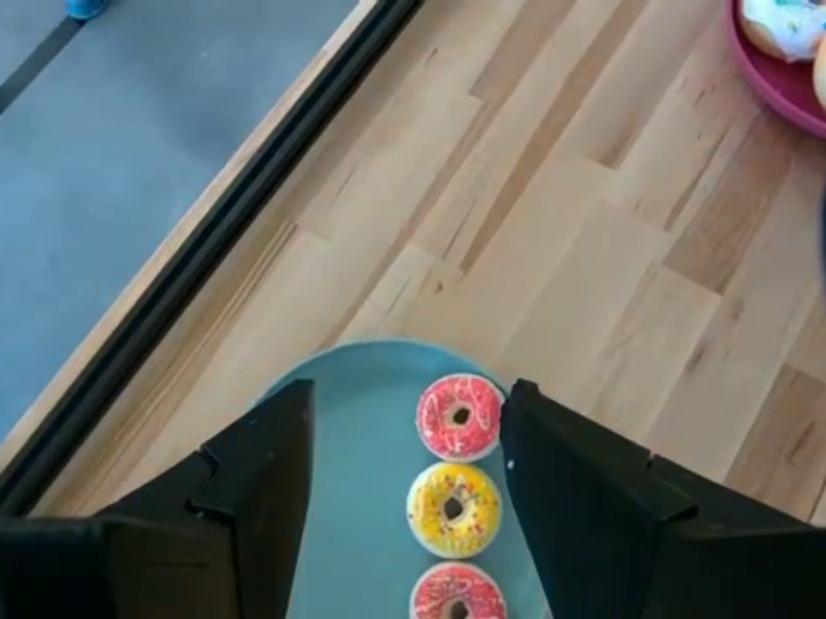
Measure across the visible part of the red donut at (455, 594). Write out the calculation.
True size ≈ 4.3 cm
Edge pixels: (413, 590), (499, 590)
Size in pixels = 499 − 413 = 86 px
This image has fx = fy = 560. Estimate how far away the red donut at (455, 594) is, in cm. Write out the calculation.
Distance = focal length × true size / size in pixels = 560 × 4.3 / 86 = 28.0 cm
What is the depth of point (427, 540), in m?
0.286
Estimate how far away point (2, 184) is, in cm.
146.0
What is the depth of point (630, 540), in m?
0.064
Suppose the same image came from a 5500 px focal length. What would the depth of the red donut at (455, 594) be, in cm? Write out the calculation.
Distance = focal length × true size / size in pixels = 5500 × 4.3 / 86 = 275.0 cm
